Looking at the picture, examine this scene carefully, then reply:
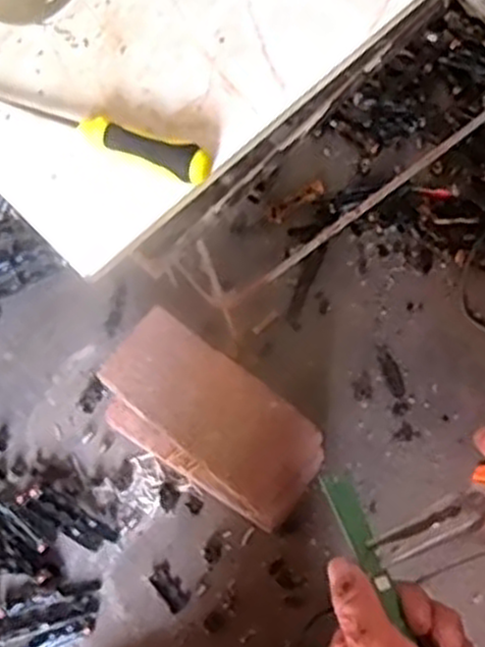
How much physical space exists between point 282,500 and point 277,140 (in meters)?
0.395

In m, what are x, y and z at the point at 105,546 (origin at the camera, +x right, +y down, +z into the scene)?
(-0.141, 0.231, 0.834)

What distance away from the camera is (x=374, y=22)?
0.509 m

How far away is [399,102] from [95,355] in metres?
0.472

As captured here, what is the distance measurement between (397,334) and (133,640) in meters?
0.419

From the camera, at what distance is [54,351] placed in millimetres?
939

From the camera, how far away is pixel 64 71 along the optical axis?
0.521 m

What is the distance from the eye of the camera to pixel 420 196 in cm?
92.9

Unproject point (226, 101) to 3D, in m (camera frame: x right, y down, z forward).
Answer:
(-0.009, -0.132, 0.495)

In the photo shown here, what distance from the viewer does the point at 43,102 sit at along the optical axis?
20.14 inches

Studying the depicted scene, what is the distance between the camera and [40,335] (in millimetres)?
949

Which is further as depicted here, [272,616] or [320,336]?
[320,336]

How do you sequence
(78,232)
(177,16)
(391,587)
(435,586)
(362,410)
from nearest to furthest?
(391,587)
(78,232)
(177,16)
(435,586)
(362,410)

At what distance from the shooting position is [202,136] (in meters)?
0.488

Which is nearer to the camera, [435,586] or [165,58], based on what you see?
[165,58]

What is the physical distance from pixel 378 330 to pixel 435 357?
0.226ft

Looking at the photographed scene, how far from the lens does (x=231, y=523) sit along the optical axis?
0.829 metres

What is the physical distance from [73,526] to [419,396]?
387mm

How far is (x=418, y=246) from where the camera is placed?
919mm

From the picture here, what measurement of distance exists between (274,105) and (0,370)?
1.858 ft

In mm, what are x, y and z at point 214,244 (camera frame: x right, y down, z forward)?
(-32, -92, 961)

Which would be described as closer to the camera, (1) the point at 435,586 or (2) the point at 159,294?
(1) the point at 435,586

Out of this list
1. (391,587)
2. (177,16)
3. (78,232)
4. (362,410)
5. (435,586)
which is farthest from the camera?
(362,410)
